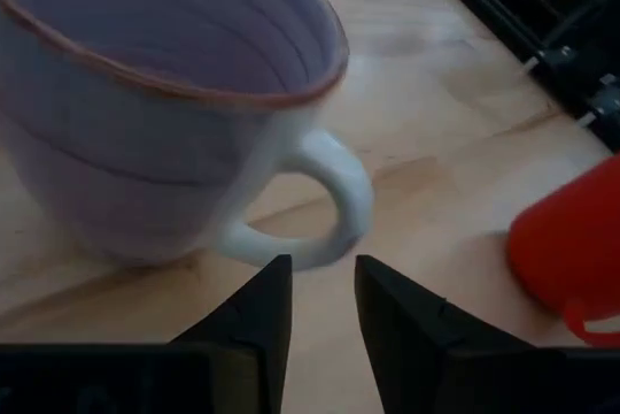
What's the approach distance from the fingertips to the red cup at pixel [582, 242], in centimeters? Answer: 9.5 cm more.
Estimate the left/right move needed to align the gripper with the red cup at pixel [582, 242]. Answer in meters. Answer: Looks like 0.155 m right.
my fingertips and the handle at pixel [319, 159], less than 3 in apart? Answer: yes
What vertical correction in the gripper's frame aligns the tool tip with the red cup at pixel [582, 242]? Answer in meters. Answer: Go 0.033 m down.
